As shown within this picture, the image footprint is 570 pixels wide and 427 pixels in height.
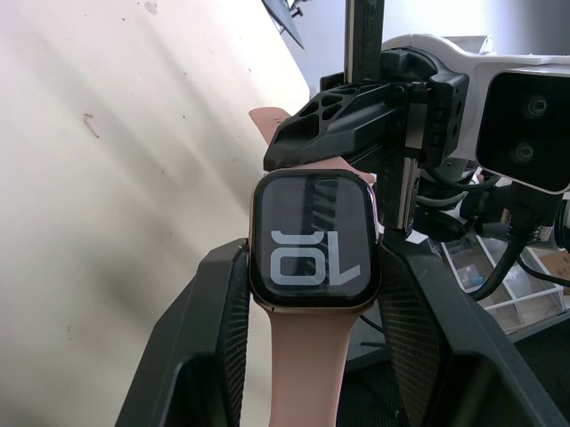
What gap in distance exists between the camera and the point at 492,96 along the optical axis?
0.138 metres

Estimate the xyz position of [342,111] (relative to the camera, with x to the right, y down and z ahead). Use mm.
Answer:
(18, -32, 111)

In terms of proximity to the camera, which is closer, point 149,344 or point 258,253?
point 149,344

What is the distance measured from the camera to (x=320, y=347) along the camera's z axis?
9.2 cm

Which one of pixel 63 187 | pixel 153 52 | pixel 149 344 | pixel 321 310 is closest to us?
pixel 149 344

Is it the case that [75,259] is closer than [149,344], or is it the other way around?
[149,344]

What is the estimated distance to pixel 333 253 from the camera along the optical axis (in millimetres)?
90

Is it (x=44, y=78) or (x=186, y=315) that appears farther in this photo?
(x=44, y=78)

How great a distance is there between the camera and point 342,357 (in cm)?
9.2

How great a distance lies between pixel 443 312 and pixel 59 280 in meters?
0.109

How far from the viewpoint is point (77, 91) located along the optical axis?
142 millimetres

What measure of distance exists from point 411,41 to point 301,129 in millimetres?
90

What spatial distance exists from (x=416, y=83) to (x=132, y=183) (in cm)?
12.5

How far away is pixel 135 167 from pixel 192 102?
81 mm

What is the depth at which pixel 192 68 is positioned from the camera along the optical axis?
0.237 meters

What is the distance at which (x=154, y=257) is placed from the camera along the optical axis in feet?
0.476

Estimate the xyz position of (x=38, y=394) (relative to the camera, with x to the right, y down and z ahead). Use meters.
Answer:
(-0.066, 0.049, 0.094)

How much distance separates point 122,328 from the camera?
121 mm

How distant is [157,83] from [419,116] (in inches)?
5.45

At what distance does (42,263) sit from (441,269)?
112 millimetres

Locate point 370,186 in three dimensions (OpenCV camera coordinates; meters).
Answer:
(0.024, -0.008, 0.100)

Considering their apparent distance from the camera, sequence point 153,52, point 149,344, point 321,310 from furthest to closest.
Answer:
point 153,52
point 321,310
point 149,344

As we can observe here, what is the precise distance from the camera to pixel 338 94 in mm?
120
